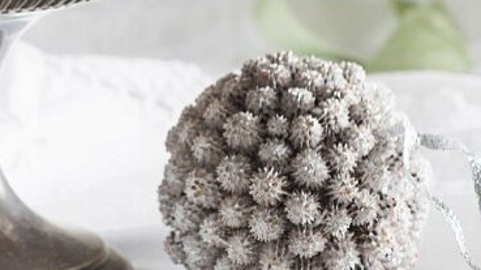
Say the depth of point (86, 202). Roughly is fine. roughly 101cm
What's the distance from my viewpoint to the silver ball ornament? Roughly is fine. roughly 87cm
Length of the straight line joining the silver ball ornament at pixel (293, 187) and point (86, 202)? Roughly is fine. roughly 15cm
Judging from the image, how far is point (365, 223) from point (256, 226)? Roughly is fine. roughly 3cm
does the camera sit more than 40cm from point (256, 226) yep
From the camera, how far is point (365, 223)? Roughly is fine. roughly 87cm
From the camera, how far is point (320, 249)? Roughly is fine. roughly 86cm
